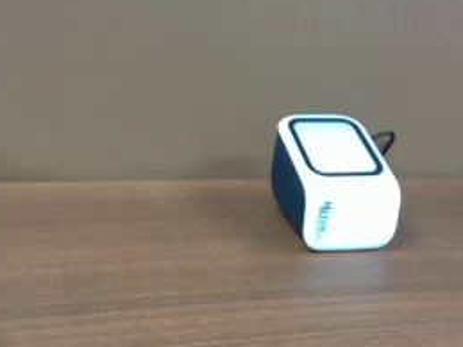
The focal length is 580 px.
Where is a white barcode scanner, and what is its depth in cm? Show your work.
Position in the image: (331, 176)
Endpoints: (272, 182), (397, 182)
Size in the image = 397 - 272 = 125 px
True size ≈ 11.3 cm
Distance = focal length · true size / size in the image = 580 · 11.3 / 125 = 52.4 cm
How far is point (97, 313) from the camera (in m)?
0.424
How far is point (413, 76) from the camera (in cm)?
62.7
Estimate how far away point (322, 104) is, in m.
0.632
